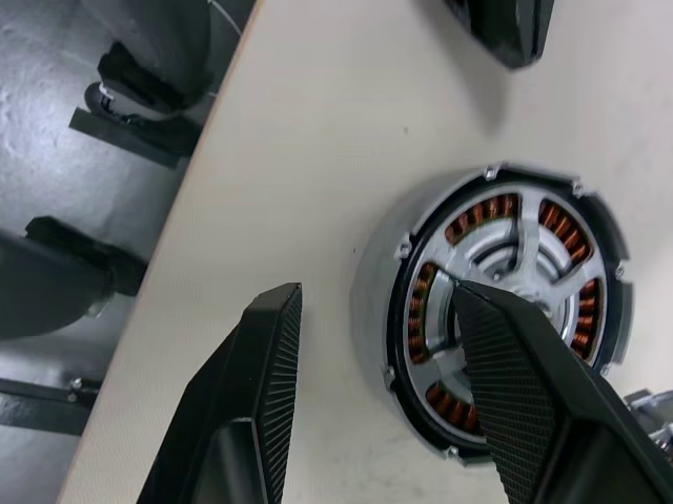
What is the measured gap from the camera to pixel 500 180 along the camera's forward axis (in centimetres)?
11.6

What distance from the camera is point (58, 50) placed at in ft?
2.33

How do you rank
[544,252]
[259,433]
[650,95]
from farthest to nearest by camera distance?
[650,95]
[544,252]
[259,433]

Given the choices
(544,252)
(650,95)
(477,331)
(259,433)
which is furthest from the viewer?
(650,95)

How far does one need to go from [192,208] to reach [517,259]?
0.312 feet

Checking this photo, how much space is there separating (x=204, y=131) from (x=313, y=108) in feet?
0.12

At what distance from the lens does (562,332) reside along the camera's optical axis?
119 millimetres

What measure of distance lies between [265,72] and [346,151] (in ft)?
0.12

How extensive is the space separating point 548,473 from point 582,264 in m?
0.08

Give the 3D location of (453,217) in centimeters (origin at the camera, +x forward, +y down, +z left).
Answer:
(11.2, -1.0, -3.3)

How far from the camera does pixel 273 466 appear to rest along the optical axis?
0.221 ft

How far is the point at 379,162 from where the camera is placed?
0.458 ft

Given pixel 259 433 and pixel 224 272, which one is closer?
pixel 259 433

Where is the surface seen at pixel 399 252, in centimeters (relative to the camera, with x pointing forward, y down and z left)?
(11.5, 0.0, -1.9)

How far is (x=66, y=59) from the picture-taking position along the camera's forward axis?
715mm

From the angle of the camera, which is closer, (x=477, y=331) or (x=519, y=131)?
(x=477, y=331)

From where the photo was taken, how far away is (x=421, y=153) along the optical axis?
0.14 meters

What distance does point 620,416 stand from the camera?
5.9 cm

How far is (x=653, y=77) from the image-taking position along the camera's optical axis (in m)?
0.18

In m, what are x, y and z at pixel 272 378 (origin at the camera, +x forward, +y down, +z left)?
(0.066, 0.020, 0.009)

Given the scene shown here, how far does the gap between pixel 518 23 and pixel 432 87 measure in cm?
3.3

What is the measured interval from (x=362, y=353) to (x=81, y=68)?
82.3 cm

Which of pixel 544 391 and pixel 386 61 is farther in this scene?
pixel 386 61
